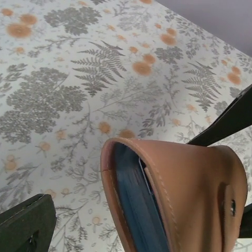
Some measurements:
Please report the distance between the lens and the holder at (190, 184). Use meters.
~0.102 m.
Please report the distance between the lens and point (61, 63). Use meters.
~0.430 m.
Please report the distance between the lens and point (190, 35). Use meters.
~0.606 m.
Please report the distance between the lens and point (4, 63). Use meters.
~0.398 m.
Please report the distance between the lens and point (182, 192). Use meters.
~0.096 m.
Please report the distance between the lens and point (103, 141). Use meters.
~0.364 m.
